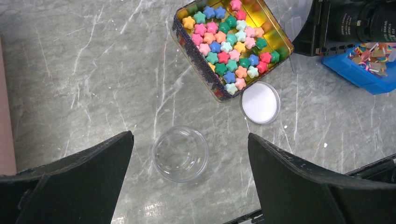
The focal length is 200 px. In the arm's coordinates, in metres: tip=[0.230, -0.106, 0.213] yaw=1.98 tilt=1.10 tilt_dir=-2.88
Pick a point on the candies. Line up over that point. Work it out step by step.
Candies: at (229, 46)
Where the gripper would land: (160, 144)
Offset right in the image: about 0.118 m
Offset up in the image: about 0.186 m
Image right, in the arm's axes = (cos(yaw), sin(yaw)) = (cos(1.98), sin(1.98)) = (-0.398, 0.917)
Image up, in the arm's axes = (-sin(yaw), cos(yaw)) = (-0.917, -0.398)
Move = offset right * image right + offset up * image up = 0.118 * (-0.398, 0.917) + 0.186 * (-0.917, -0.398) = (-0.218, 0.034) m
Goal = tip + move = (0.230, -0.106) + (-0.218, 0.034) = (0.012, -0.072) m
Distance to move = sqrt((-0.218)^2 + 0.034^2) = 0.221 m
Lined up before moving (within 0.02 m)? 0.221 >= 0.02, so no
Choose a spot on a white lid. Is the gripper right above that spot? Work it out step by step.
White lid: at (259, 102)
Where the gripper would land: (160, 144)
Offset right in the image: about 0.191 m
Offset up in the image: about 0.086 m
Image right, in the arm's axes = (cos(yaw), sin(yaw)) = (cos(1.98), sin(1.98)) = (-0.398, 0.917)
Image up, in the arm's axes = (-sin(yaw), cos(yaw)) = (-0.917, -0.398)
Move = offset right * image right + offset up * image up = 0.191 * (-0.398, 0.917) + 0.086 * (-0.917, -0.398) = (-0.155, 0.141) m
Goal = tip + move = (0.230, -0.106) + (-0.155, 0.141) = (0.075, 0.035) m
Distance to move = sqrt((-0.155)^2 + 0.141^2) = 0.210 m
Lined up (within 0.02 m)? 0.210 >= 0.02, so no
